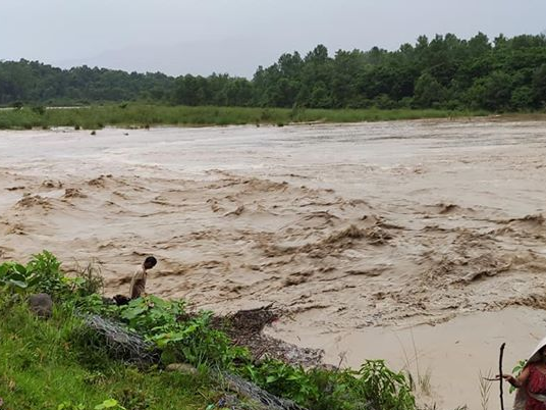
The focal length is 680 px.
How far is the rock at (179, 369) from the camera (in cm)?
393.9
